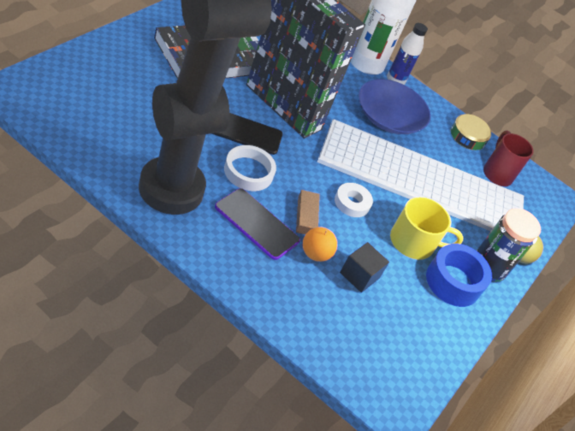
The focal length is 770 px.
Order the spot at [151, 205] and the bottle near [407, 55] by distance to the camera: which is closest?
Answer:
the spot at [151, 205]
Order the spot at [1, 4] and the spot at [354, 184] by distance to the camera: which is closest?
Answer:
the spot at [354, 184]
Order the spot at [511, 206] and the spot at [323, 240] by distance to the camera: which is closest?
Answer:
the spot at [323, 240]
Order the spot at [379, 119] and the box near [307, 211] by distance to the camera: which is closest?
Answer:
the box near [307, 211]
